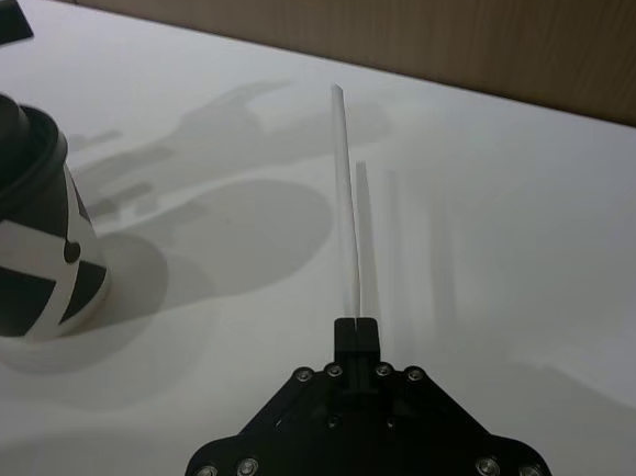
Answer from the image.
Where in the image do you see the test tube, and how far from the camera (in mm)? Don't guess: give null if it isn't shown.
null
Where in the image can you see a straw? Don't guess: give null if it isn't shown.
(347, 197)
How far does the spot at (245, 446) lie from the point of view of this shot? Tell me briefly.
Somewhere near 108mm.
